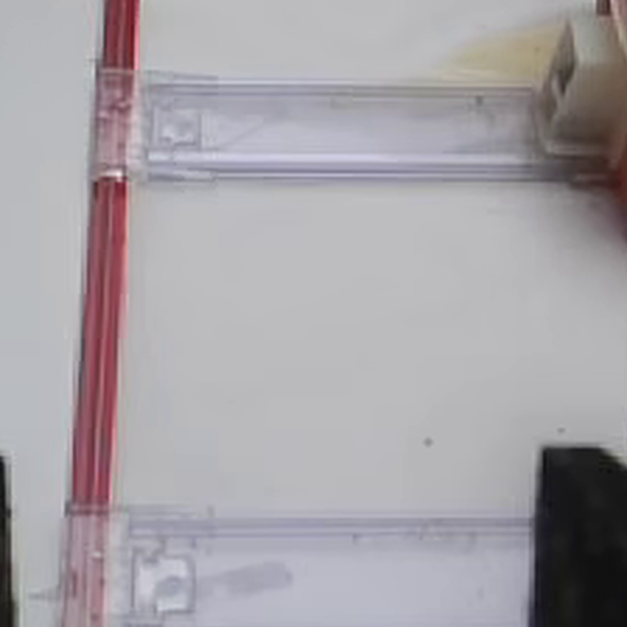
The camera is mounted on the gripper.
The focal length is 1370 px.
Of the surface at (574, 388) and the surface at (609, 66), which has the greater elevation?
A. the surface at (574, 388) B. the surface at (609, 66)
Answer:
B
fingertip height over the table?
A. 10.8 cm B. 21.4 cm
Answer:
B
